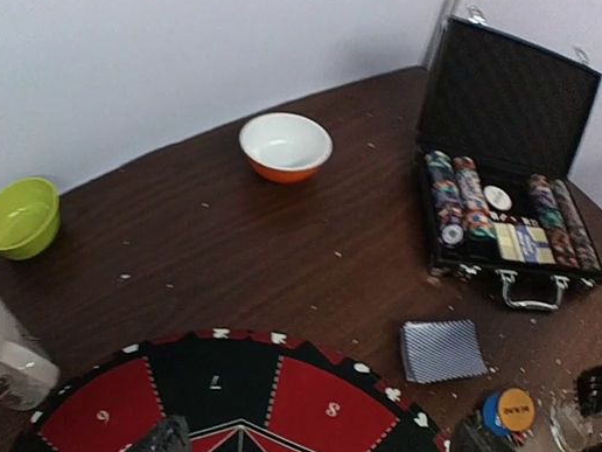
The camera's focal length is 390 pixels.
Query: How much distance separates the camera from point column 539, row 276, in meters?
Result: The distance between the lens and point column 539, row 276 is 0.454 m.
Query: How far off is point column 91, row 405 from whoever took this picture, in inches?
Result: The depth of point column 91, row 405 is 12.4 in.
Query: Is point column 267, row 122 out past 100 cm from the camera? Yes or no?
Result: no
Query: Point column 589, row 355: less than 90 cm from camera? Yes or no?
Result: yes
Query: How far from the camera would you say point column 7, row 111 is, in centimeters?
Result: Relative to the camera, point column 7, row 111 sits at a depth of 36.4 cm.
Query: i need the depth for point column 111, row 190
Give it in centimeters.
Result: The depth of point column 111, row 190 is 48.8 cm.
